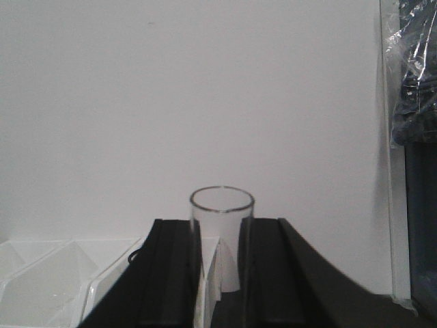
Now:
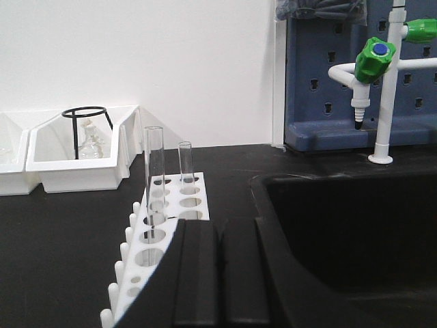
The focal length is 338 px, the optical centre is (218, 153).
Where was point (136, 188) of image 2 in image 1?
out of view
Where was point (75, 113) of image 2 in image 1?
hidden
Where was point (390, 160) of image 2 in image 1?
out of view
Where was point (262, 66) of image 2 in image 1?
[373, 194]
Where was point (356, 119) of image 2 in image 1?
out of view
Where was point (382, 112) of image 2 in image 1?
out of view
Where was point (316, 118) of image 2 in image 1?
out of view
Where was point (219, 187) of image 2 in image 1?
out of view
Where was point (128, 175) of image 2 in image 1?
out of view
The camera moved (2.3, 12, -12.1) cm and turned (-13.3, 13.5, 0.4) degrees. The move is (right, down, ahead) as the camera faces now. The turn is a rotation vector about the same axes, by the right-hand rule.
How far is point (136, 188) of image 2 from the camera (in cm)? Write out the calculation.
In image 1: out of view, so can't triangulate
Estimated depth ≈ 61.5 cm
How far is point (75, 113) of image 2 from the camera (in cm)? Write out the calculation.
In image 1: hidden, so can't triangulate
Estimated depth ≈ 68.6 cm
